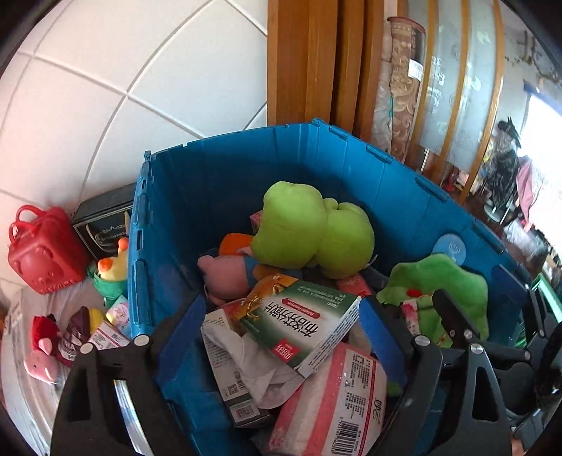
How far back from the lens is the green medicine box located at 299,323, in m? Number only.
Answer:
0.179
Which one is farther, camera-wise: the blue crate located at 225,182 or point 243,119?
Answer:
point 243,119
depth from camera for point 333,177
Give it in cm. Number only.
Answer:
45.1
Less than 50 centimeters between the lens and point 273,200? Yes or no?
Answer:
yes
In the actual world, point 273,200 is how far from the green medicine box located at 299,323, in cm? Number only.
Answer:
17.9
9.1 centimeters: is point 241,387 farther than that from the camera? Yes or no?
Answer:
yes
